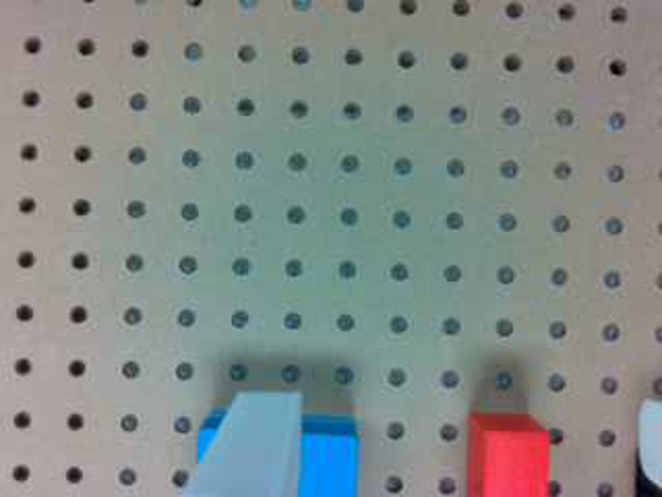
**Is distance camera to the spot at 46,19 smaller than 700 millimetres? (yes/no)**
yes

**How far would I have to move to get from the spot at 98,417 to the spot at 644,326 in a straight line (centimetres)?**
26.5 centimetres

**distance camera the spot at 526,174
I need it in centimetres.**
30.7 centimetres

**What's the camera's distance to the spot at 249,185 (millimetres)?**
305 millimetres

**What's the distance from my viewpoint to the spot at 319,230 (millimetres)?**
305 millimetres

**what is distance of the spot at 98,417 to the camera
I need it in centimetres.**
30.4 centimetres

